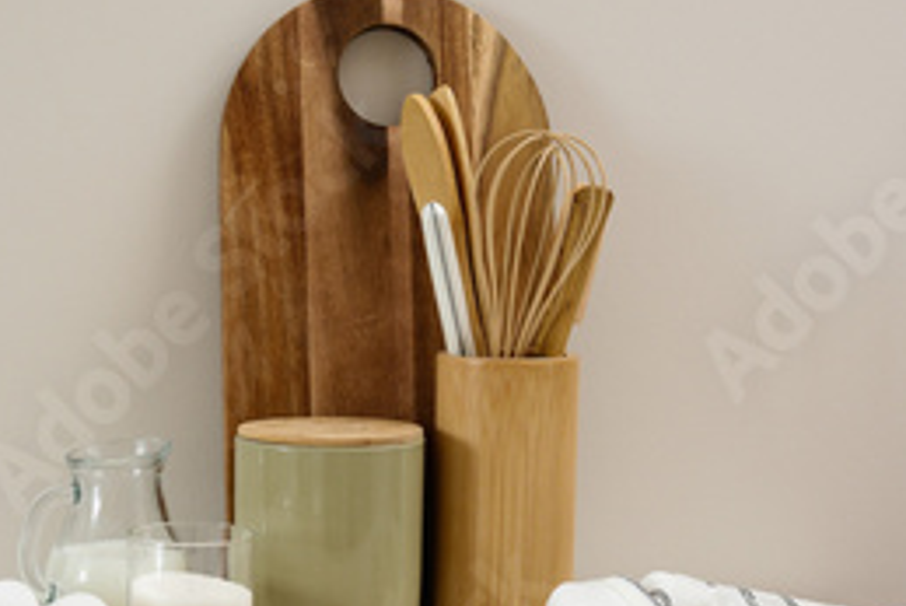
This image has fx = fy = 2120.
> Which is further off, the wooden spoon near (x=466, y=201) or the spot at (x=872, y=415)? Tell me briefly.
The spot at (x=872, y=415), I'd say.
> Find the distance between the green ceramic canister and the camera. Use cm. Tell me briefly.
Maybe 105.5 centimeters.
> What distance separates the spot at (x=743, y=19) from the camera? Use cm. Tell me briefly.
Maybe 122.9 centimeters.
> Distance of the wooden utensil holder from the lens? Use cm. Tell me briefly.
Around 108.4 centimeters.
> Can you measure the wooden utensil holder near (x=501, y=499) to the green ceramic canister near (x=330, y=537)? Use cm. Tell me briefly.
The distance is about 9.5 centimeters.
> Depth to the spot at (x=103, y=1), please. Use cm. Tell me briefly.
Depth: 117.1 centimeters.
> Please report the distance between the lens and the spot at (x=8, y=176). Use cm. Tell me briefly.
116.9 centimeters, roughly.
